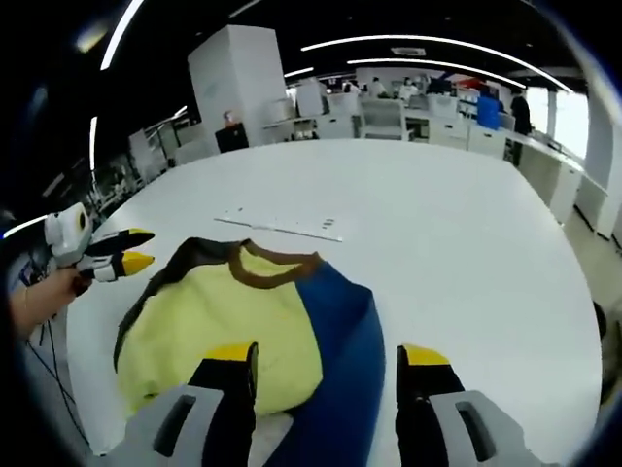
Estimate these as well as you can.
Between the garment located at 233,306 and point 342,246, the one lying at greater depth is point 342,246.
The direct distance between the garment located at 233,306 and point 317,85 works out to 238.2 cm.
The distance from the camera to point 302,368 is 14.5 cm.
